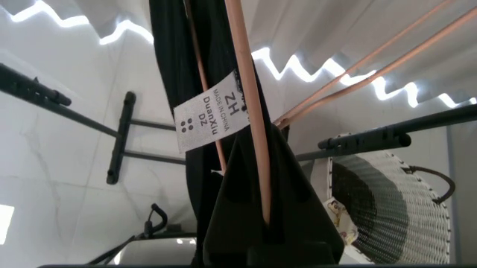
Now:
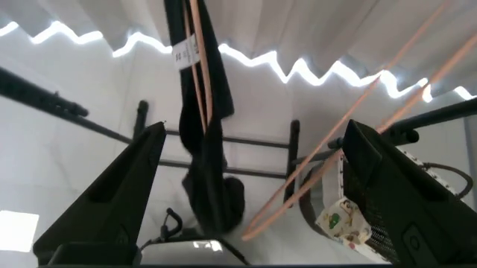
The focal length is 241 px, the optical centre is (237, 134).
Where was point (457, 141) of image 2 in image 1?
[439, 145]
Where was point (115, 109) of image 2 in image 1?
[100, 99]
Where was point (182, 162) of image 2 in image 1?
[169, 157]
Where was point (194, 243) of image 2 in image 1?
[178, 240]
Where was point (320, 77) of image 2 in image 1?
[312, 73]
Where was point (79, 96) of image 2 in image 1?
[61, 84]
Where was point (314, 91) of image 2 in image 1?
[306, 87]
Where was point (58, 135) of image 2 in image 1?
[38, 124]
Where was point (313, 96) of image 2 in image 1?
[304, 92]
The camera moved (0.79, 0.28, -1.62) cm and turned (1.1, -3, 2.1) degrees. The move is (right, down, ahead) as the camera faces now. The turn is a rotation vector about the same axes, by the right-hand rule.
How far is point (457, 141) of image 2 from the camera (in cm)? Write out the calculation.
Match in image 1: (439, 145)
Lens distortion: too large to triangulate
Depth ≈ 121.6 cm
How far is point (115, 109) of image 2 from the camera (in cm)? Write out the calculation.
Match in image 1: (100, 99)
Lens distortion: small
Without the rotation = (100, 99) rotated by (-1.1, 3, -2.1) degrees = (115, 109)
Disparity in x = 115 - 115 = 0 px, too small to triangulate
Depth ≈ 108.0 cm
